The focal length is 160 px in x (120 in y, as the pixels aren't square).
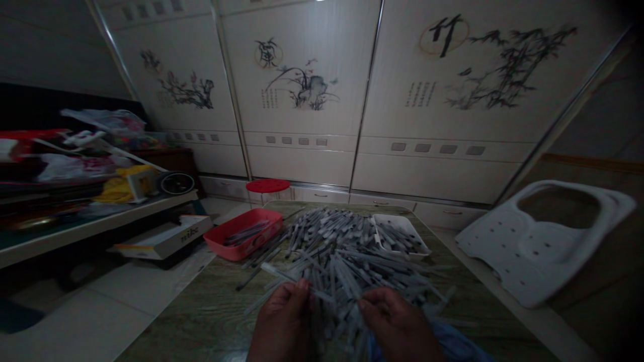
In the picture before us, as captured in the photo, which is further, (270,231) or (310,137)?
(310,137)

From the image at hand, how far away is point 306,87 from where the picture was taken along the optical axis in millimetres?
1069

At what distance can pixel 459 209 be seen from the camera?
4.049 feet

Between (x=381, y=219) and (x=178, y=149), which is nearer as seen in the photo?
(x=381, y=219)

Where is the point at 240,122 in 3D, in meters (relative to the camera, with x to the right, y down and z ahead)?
(-0.692, -0.695, 1.333)

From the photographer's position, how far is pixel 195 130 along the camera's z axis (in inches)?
58.20

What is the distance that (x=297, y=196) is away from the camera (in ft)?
4.982

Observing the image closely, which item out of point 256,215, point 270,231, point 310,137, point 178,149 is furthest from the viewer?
point 178,149

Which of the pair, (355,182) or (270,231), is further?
(355,182)

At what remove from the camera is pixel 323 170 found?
1.348m

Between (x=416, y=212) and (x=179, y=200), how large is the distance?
1.744m

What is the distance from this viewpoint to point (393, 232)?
49.8 cm

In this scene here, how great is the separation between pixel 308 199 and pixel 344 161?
58.0cm

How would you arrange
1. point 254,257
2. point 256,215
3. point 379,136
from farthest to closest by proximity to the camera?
point 379,136, point 256,215, point 254,257

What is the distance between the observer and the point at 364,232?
0.509 meters

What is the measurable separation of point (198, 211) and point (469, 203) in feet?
7.055

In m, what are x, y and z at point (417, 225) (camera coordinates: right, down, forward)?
(0.358, 0.201, 0.609)

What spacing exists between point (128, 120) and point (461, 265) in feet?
7.686

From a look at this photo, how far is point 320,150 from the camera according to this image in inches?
50.22

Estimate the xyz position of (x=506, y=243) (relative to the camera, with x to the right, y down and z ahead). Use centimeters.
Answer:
(104.3, 44.2, 92.1)

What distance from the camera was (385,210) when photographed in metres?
0.742

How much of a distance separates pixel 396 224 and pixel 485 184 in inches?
39.71

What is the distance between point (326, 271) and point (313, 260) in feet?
0.160
